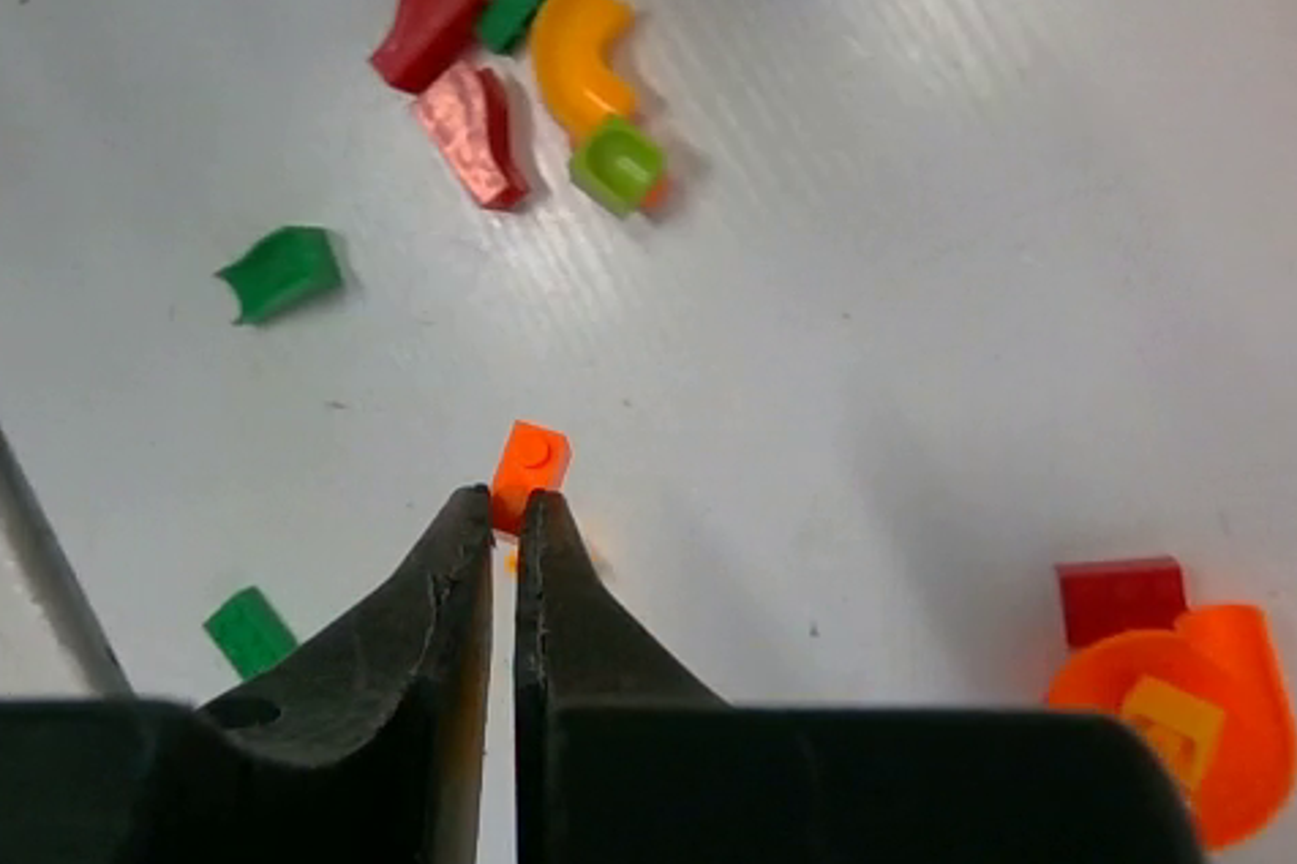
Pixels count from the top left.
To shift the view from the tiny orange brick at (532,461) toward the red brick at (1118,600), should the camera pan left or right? Right.
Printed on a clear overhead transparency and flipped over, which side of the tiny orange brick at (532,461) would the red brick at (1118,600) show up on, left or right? Left.
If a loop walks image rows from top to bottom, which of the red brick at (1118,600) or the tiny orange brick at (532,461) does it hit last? The red brick.
